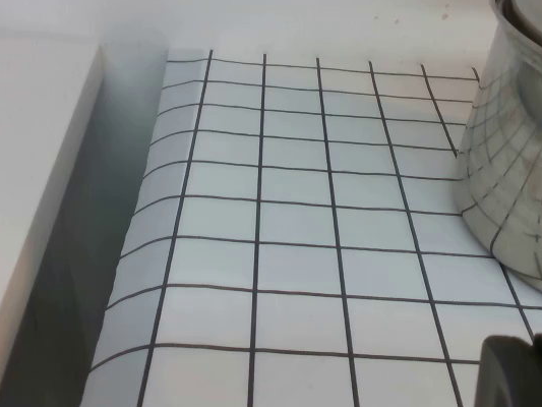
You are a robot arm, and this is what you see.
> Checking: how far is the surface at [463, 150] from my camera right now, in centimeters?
Around 41.4 cm.
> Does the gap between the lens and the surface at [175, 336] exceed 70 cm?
No
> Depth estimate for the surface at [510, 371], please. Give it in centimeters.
The surface at [510, 371] sits about 9.3 cm away.
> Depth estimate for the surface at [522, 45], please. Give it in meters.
Looks like 0.320 m.
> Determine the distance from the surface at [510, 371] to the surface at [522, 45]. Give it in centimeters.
That's roughly 26.8 cm.
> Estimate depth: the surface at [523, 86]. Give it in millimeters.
About 328 mm from the camera.
